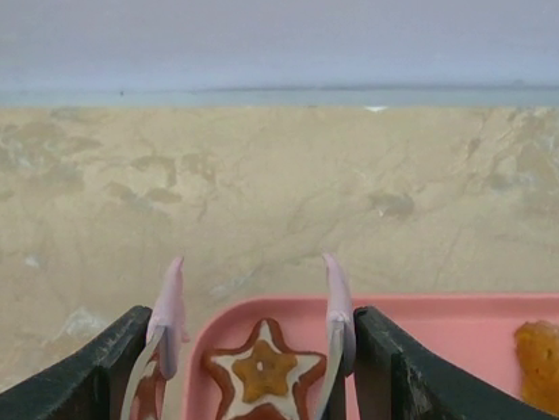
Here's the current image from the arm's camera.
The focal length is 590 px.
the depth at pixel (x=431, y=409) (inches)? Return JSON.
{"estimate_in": 3.2}
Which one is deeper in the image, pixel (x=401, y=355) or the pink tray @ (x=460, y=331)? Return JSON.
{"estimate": "pink tray @ (x=460, y=331)"}
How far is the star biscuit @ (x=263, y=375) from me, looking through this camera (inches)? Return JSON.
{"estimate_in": 9.1}
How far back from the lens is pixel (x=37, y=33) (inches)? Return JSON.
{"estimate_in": 14.1}
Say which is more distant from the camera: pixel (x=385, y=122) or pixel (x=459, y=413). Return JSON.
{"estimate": "pixel (x=385, y=122)"}
